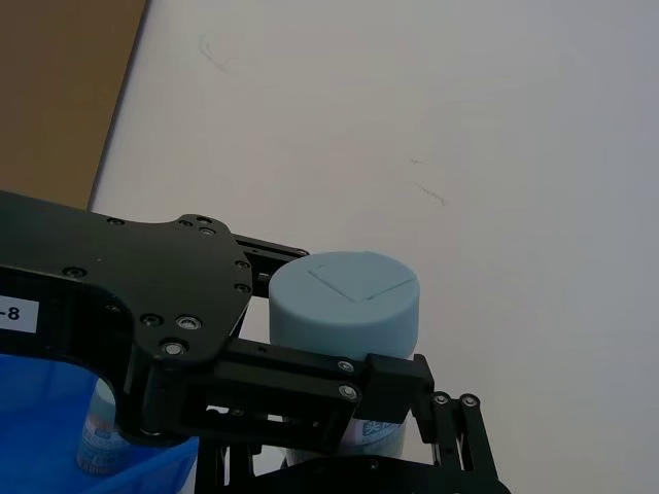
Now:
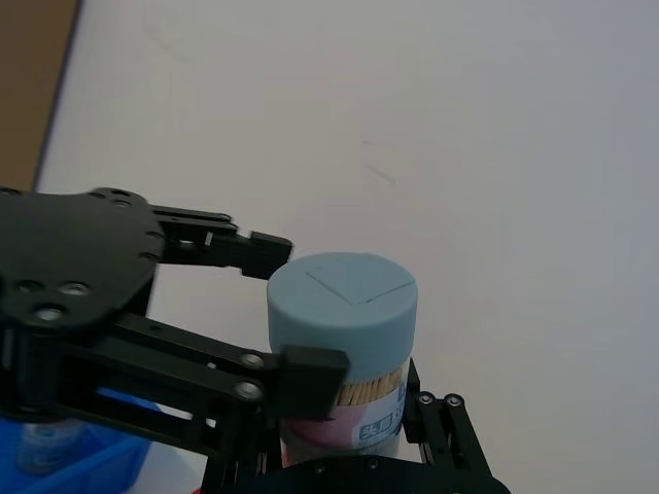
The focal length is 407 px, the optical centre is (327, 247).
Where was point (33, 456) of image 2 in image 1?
[91, 456]
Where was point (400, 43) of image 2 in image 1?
[454, 64]
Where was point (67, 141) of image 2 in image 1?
[125, 154]
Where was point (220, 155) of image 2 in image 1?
[271, 171]
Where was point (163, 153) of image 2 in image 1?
[215, 168]
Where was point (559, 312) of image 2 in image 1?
[622, 343]
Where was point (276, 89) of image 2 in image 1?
[327, 107]
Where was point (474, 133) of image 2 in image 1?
[531, 155]
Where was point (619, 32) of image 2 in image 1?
out of view
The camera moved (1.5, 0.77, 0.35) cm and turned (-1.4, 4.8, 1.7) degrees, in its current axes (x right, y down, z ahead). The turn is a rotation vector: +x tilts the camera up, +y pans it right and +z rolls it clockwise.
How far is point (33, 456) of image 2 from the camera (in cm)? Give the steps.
Same point in image 1: (91, 456)
Lens distortion: small
With the camera's turn undone = (91, 456) rotated by (1.4, -4.8, -1.7) degrees = (53, 462)
Disparity in x = 53 − 33 = 20 px
Pixels from centre = 53 − 327 = -274 px
Depth = (focal length × move right − pixels from centre × move ahead) ÷ disparity = (407 × 1.5 − (-274) × 0.35) ÷ 20 = (610.5 − (-95.9)) ÷ 20 = 706.4 ÷ 20 = 35.3 cm
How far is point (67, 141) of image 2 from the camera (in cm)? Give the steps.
Same point in image 1: (125, 154)
Lens distortion: small
With the camera's turn undone = (125, 154) rotated by (1.4, -4.8, -1.7) degrees = (76, 146)
Disparity in x = 76 − 67 = 9 px, too small to triangulate
Depth by eye ≈ 64.4 cm
